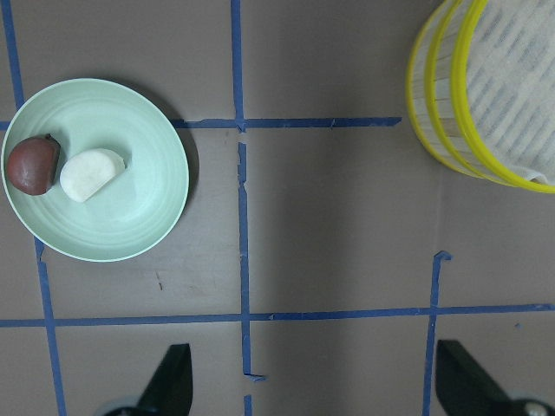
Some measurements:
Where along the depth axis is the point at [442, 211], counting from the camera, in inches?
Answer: 19.3 in
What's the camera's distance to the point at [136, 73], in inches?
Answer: 17.4 in
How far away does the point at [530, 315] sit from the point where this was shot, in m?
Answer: 0.527 m
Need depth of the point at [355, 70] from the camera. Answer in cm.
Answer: 45.2 cm
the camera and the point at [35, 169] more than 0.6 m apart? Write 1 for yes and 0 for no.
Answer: 0
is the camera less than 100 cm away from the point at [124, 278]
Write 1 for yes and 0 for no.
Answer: 1
